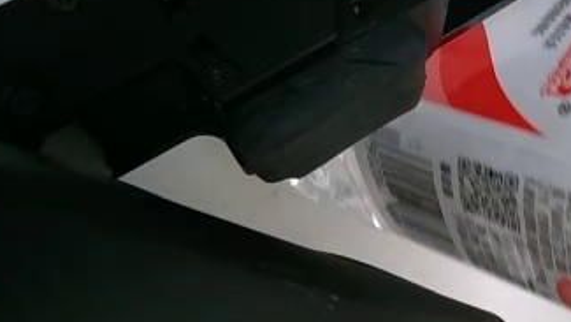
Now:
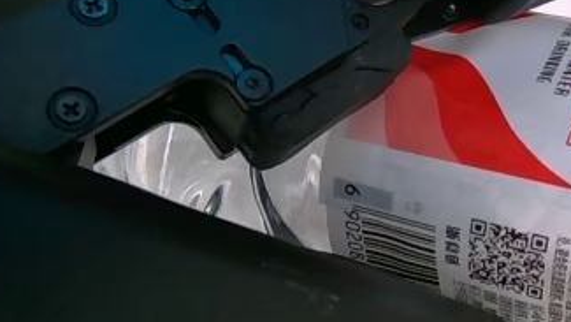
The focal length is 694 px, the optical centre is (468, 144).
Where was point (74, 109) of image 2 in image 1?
on the gripper
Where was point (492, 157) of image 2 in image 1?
moved
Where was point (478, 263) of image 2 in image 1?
moved
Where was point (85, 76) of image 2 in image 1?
on the gripper
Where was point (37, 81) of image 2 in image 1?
on the gripper
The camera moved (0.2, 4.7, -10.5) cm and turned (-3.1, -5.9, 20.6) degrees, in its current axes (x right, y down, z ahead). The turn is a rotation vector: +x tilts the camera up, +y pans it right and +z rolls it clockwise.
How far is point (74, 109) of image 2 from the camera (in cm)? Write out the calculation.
Match in image 1: it moves with the camera, so can't triangulate
Depth ≈ 6.5 cm
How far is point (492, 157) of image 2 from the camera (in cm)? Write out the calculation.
Match in image 1: it moved, so can't triangulate
Depth ≈ 9.3 cm
